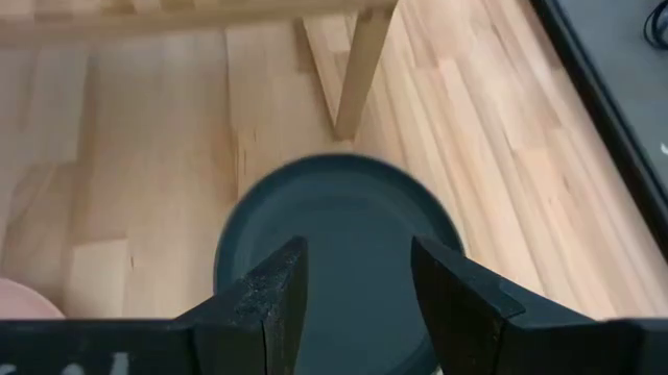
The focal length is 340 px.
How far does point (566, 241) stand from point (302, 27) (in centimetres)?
35.4

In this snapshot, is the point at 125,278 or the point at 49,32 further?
the point at 125,278

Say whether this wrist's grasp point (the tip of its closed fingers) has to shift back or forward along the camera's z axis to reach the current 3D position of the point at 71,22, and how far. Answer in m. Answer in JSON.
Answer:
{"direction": "forward", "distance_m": 0.048}

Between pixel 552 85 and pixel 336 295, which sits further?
pixel 552 85

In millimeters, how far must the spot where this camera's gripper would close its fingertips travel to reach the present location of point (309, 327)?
174

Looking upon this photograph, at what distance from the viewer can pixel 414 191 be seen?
29.0 centimetres

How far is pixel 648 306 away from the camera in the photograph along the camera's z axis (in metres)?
0.30

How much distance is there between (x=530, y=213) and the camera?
1.059 ft

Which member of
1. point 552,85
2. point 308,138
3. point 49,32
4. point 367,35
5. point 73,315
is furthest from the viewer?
point 552,85

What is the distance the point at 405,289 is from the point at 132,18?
253 mm

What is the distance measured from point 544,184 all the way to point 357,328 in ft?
0.78

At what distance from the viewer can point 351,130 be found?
32.2 centimetres

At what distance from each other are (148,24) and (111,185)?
0.18m

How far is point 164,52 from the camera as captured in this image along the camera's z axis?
1.171ft

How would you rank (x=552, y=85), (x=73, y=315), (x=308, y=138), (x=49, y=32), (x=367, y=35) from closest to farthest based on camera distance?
(x=49, y=32), (x=367, y=35), (x=73, y=315), (x=308, y=138), (x=552, y=85)

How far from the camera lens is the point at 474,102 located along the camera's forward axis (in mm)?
368

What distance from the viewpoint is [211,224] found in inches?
11.34

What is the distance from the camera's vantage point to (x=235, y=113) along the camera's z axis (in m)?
0.34

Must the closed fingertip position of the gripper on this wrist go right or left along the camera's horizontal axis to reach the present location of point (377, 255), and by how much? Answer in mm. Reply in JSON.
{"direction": "right", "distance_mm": 29}

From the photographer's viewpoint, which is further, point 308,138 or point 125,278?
point 308,138

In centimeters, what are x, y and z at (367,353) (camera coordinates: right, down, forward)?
(2.8, 12.3, 25.3)

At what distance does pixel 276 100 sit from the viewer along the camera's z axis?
34.5 cm

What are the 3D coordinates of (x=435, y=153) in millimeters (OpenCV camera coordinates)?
(105, -36, 337)

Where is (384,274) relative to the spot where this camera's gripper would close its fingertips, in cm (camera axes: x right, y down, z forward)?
(3.4, 5.1, 16.8)

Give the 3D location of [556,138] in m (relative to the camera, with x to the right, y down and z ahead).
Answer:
(0.243, -0.055, 0.361)

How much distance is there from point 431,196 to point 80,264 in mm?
289
